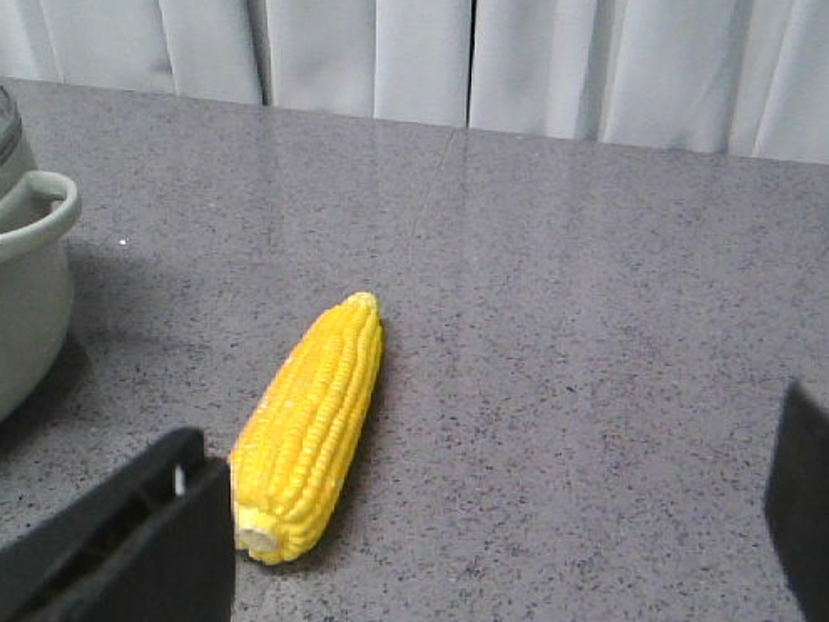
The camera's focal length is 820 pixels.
After giving the photo a quarter turn to the right, is the gripper below or above the corn?
A. below
B. above
A. below

In a horizontally flipped, selfie-style version of this photo, is the pot at column 10, row 208 on the right or left?
A. left
B. right
B. right

